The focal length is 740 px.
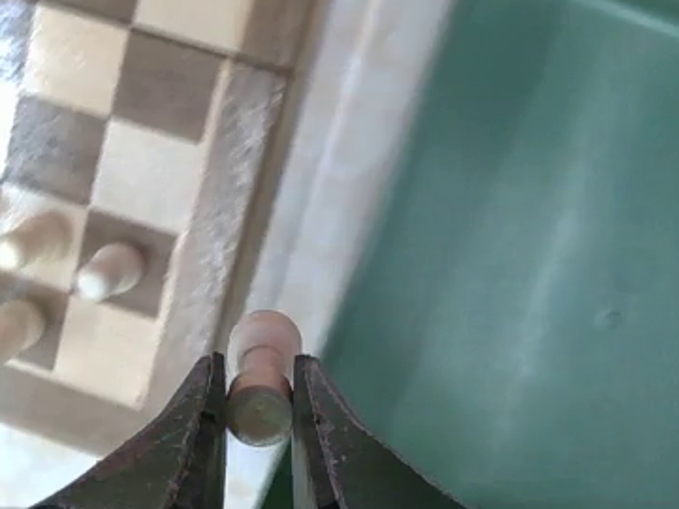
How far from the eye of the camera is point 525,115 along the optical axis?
0.246 metres

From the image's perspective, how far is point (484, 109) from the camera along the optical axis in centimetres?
24.6

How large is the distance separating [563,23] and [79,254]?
6.79 inches

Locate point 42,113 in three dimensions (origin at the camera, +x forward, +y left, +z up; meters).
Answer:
(0.229, 0.095, 0.045)

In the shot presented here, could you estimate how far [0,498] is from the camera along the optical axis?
28.5 centimetres

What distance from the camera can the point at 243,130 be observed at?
227 mm

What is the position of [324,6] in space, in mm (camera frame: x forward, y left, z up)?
(233, 5, 78)

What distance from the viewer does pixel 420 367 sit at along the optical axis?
0.264m

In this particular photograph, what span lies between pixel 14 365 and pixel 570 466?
200 millimetres

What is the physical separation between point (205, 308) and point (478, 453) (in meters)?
0.113

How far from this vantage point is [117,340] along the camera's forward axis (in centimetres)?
24.3

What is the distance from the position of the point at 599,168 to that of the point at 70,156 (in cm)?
17.2

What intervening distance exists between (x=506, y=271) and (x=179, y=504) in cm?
19.6

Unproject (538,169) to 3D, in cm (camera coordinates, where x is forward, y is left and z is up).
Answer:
(24.9, -6.5, 2.8)

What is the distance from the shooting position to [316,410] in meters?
0.109

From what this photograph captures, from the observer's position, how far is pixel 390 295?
0.260m

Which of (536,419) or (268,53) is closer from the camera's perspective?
(268,53)

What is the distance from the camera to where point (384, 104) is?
24.9 cm

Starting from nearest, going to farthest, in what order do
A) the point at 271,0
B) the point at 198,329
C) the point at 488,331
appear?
1. the point at 271,0
2. the point at 198,329
3. the point at 488,331

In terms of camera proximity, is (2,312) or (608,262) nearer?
(2,312)

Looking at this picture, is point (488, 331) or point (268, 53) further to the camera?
point (488, 331)

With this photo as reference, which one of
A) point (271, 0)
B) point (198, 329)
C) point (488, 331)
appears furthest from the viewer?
point (488, 331)
